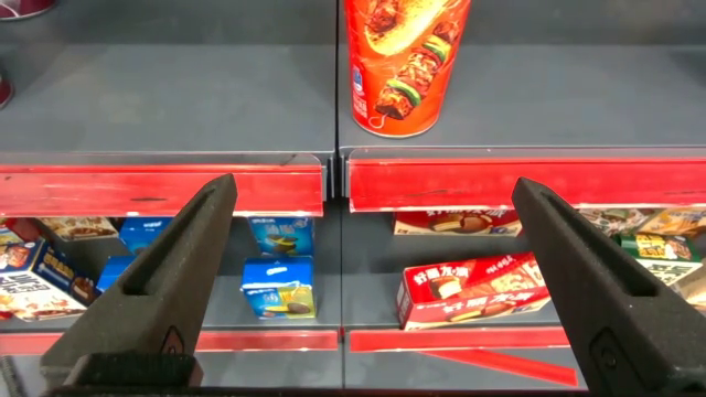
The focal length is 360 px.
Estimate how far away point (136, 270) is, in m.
0.079
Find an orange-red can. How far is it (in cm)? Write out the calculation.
Position in the image: (403, 66)
Edges: (351, 68), (451, 68)
Apparent size = 451 - 351 = 100 px
Actual size ~ 6.4 cm
Depth = focal length * actual size / apparent size = 360 * 6.4 / 100 = 23.0 cm
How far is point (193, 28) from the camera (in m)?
0.371
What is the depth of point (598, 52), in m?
0.316
